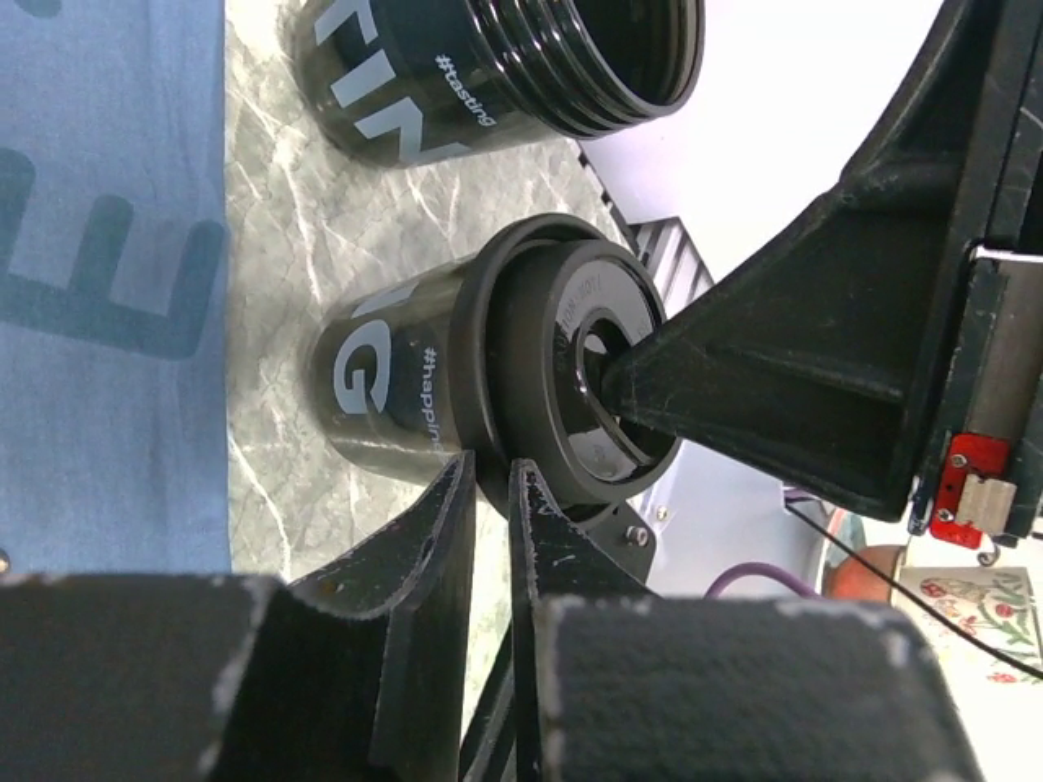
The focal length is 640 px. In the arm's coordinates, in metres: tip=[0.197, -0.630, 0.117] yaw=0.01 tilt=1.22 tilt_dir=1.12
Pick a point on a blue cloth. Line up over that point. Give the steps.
Blue cloth: at (114, 456)
Where the gripper would land: (274, 467)
Gap right in the picture ~ -0.049 m
Gap up in the picture ~ 0.002 m
Picture right, in the arm's axes = (cos(yaw), sin(yaw)) = (cos(0.01), sin(0.01)) = (1.000, 0.010)
Picture up, in the arm's axes = (-sin(yaw), cos(yaw)) = (-0.010, 1.000)
Move = gap right * picture right + gap up * picture up = -0.049 * (1.000, 0.010) + 0.002 * (-0.010, 1.000) = (-0.049, 0.002) m
New position = tip + move = (0.197, -0.630) + (-0.049, 0.002) = (0.148, -0.628) m
Length of the move = sqrt((-0.049)**2 + 0.002**2) = 0.049 m
Lined up before the move (within 0.02 m)? 0.049 >= 0.02, so no
